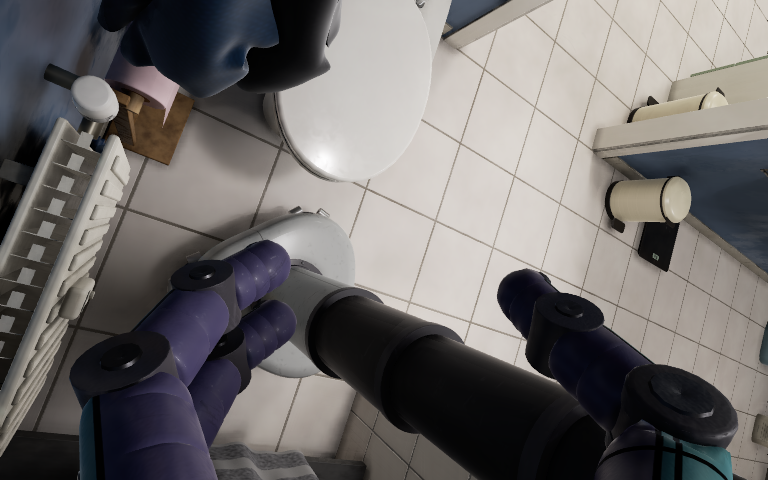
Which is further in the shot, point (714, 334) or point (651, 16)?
point (714, 334)

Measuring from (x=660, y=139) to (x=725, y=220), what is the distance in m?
0.930

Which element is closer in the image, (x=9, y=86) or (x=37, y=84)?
(x=9, y=86)

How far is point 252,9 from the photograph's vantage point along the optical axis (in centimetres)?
36.1

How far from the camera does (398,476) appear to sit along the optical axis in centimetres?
110.2

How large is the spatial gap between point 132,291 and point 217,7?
94.3 centimetres

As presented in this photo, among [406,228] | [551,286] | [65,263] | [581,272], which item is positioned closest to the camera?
[551,286]

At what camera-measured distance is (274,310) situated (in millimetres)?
92

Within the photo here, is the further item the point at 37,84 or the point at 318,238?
the point at 318,238

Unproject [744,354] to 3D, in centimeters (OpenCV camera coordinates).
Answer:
(245.2, 77.9, 285.8)

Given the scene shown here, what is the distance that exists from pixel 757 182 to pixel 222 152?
2086 millimetres

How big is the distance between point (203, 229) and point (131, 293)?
0.771 feet

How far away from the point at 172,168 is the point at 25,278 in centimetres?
67.8

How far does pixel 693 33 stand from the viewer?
90.74 inches

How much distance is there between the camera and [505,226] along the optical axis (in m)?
1.693

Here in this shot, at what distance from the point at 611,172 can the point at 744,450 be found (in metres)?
2.486

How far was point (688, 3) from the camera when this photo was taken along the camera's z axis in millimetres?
2263

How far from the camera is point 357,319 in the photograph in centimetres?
59.4

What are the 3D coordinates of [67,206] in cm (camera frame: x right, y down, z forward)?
(-51.7, -5.5, 68.6)

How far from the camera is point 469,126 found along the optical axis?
157.3 centimetres

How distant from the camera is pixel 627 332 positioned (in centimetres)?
215.9

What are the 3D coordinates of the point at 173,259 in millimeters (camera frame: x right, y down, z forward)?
(-556, 51, 1109)

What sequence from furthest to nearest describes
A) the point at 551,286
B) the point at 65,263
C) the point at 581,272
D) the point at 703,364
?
1. the point at 703,364
2. the point at 581,272
3. the point at 65,263
4. the point at 551,286
